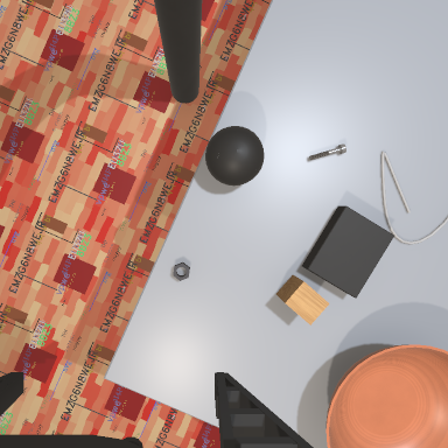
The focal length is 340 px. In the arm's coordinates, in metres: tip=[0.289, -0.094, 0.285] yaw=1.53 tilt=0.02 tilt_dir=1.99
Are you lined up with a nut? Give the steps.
Nut: at (181, 277)
Going straight down, the gripper lands at: (171, 265)
Error right in the image ≈ 0.013 m
Error up in the image ≈ -0.012 m
Image right, in the arm's axes = (cos(yaw), sin(yaw)) = (cos(1.53), sin(1.53)) = (0.041, 0.999)
Image up, in the arm's axes = (-sin(yaw), cos(yaw)) = (-0.999, 0.041)
Move = error right * image right + error up * image up = 0.013 * (0.041, 0.999) + (-0.012) * (-0.999, 0.041) = (0.013, 0.012) m
New position = tip + move = (0.289, -0.094) + (0.013, 0.012) = (0.302, -0.082) m
Distance to move = sqrt(0.013^2 + 0.012^2) = 0.018 m
Lined up (within 0.02 m)? 0.018 < 0.02, so yes
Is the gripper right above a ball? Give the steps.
Ball: at (235, 155)
Going straight down, the gripper lands at: (171, 265)
Error right in the image ≈ 0.071 m
Error up in the image ≈ 0.125 m
Image right, in the arm's axes = (cos(yaw), sin(yaw)) = (cos(1.53), sin(1.53)) = (0.041, 0.999)
Image up, in the arm's axes = (-sin(yaw), cos(yaw)) = (-0.999, 0.041)
Move = error right * image right + error up * image up = 0.071 * (0.041, 0.999) + 0.125 * (-0.999, 0.041) = (-0.122, 0.076) m
New position = tip + move = (0.289, -0.094) + (-0.122, 0.076) = (0.167, -0.018) m
Distance to move = sqrt((-0.122)^2 + 0.076^2) = 0.144 m
Lined up (within 0.02 m)? 0.144 >= 0.02, so no
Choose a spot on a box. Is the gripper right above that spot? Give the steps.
Box: at (348, 250)
Going straight down, the gripper lands at: (171, 265)
Error right in the image ≈ 0.209 m
Error up in the image ≈ 0.021 m
Image right, in the arm's axes = (cos(yaw), sin(yaw)) = (cos(1.53), sin(1.53)) = (0.041, 0.999)
Image up, in the arm's axes = (-sin(yaw), cos(yaw)) = (-0.999, 0.041)
Move = error right * image right + error up * image up = 0.209 * (0.041, 0.999) + 0.021 * (-0.999, 0.041) = (-0.012, 0.210) m
New position = tip + move = (0.289, -0.094) + (-0.012, 0.210) = (0.277, 0.116) m
Distance to move = sqrt((-0.012)^2 + 0.210^2) = 0.210 m
Lined up (within 0.02 m)? 0.210 >= 0.02, so no
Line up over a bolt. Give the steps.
Bolt: at (330, 152)
Going straight down, the gripper lands at: (171, 265)
Error right in the image ≈ 0.194 m
Error up in the image ≈ 0.139 m
Image right, in the arm's axes = (cos(yaw), sin(yaw)) = (cos(1.53), sin(1.53)) = (0.041, 0.999)
Image up, in the arm's axes = (-sin(yaw), cos(yaw)) = (-0.999, 0.041)
Move = error right * image right + error up * image up = 0.194 * (0.041, 0.999) + 0.139 * (-0.999, 0.041) = (-0.131, 0.200) m
New position = tip + move = (0.289, -0.094) + (-0.131, 0.200) = (0.158, 0.106) m
Distance to move = sqrt((-0.131)^2 + 0.200^2) = 0.239 m
Lined up already (within 0.02 m)? 0.239 >= 0.02, so no
